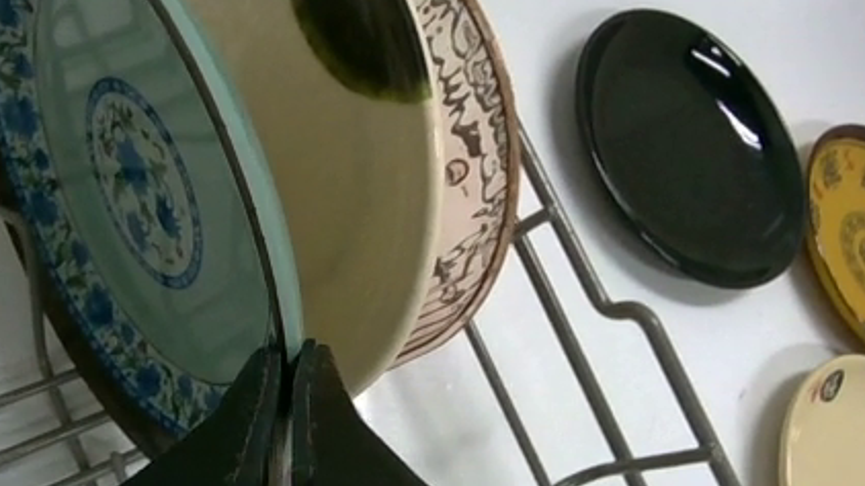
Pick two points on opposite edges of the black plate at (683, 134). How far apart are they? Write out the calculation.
Physical span ≈ 14.6 cm
Edge pixels: (614, 15), (766, 281)
Span in the image = √((766 - 614)² + (281 - 15)²) = 306 px
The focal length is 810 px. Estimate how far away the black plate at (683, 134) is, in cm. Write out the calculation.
Distance from the camera = focal length · physical span / span in the image = 810 · 14.6 / 306 = 38.6 cm
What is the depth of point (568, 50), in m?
0.400
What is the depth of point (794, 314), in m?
0.407
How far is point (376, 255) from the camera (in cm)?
17.3
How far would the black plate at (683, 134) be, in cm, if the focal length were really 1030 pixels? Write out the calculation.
Distance from the camera = focal length · physical span / span in the image = 1030 · 14.6 / 306 = 49.1 cm
